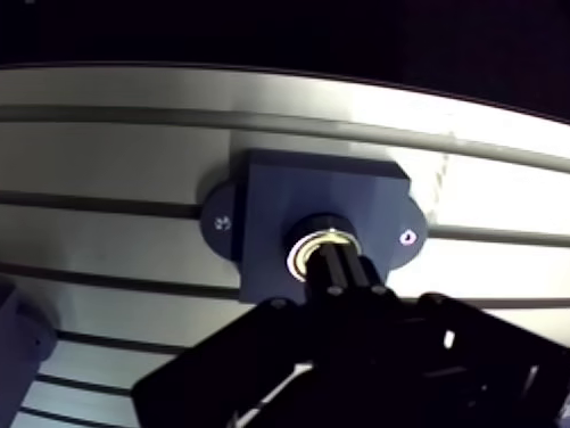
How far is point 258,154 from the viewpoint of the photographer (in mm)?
203

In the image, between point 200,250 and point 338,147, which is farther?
point 200,250

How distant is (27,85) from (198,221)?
4.61 inches

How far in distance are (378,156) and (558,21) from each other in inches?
5.48

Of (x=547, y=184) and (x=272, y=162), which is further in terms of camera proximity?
(x=547, y=184)

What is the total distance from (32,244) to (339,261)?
0.183m

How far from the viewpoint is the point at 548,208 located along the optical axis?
0.768ft

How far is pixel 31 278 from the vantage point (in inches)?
9.37

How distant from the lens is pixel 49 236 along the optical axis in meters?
0.226

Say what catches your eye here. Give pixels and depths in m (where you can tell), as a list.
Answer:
- bearing (303,245)
- dark blue flanged housing (267,211): 0.200 m

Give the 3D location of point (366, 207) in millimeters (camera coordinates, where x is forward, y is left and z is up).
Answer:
(201, -38, 3)

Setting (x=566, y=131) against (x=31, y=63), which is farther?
(x=566, y=131)

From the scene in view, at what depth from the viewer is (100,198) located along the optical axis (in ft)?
0.731

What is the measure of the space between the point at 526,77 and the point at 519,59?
12 millimetres

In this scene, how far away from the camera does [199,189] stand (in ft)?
0.719

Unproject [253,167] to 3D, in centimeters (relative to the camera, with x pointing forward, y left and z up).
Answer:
(19.1, 1.4, 2.0)

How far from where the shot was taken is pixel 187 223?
0.227m

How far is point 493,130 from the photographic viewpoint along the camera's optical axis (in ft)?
0.696
